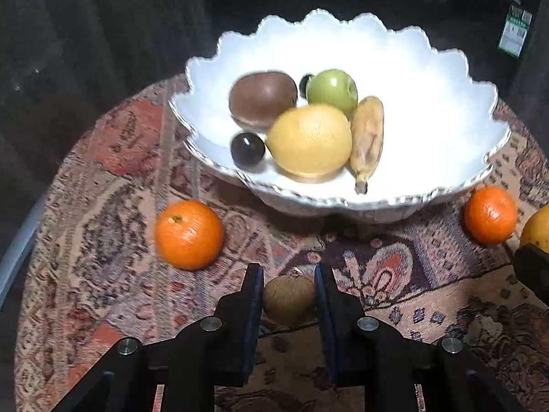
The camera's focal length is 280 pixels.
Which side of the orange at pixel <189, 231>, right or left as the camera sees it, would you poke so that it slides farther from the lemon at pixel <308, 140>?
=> right
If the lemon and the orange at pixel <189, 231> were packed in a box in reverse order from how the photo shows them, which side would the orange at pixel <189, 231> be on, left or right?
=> right
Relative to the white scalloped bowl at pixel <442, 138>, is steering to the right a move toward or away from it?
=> toward
